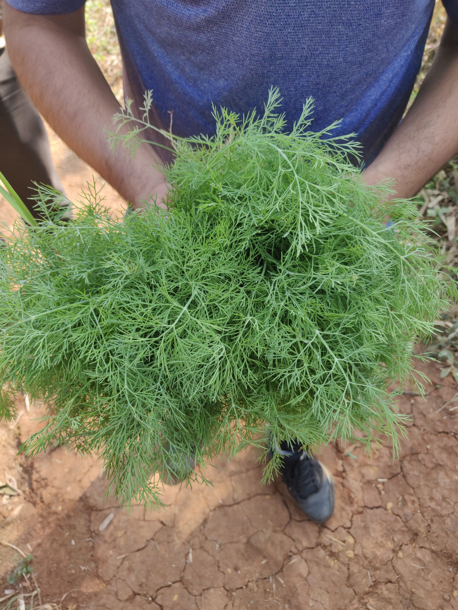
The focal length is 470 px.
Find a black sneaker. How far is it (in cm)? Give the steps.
Pixel: (308, 482)
Edge pixels: (285, 443), (327, 520)
Span in the image = sqrt((327 - 285)**2 + (520 - 443)**2) = 88 px
Real span ~ 22.0 cm
Distance = focal length * real span / span in the image = 470 * 22.0 / 88 = 117.5 cm
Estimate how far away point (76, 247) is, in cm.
71.5
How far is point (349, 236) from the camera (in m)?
0.700
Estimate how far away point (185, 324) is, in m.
0.668
